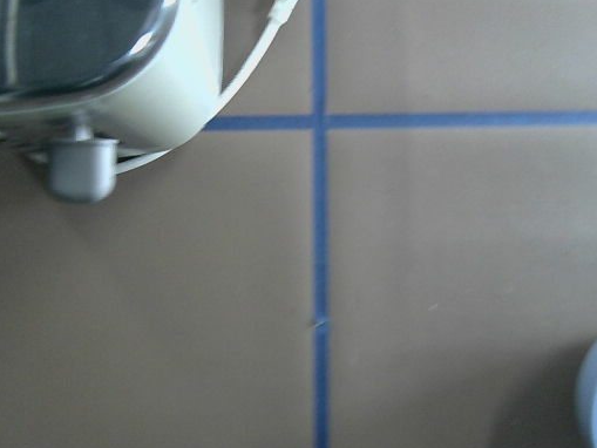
Give me the range from the camera to the spot at pixel (124, 258).
about 35.8 cm
Depth estimate for the spot at pixel (197, 253), please.
about 36.1 cm
what is distance of the spot at pixel (61, 150) to the camera
about 22.2 cm
Compute the depth of the spot at pixel (256, 40) in camera coordinates.
about 36.0 cm
I'd like to know the distance between the spot at pixel (197, 253) and the spot at pixel (562, 317).
about 25.4 cm
Let me know whether the spot at pixel (562, 317) is farther from the camera than 76 cm. (Y/N)
N
How far is the spot at pixel (370, 327) away from the spot at pixel (256, 40)?
about 20.6 cm
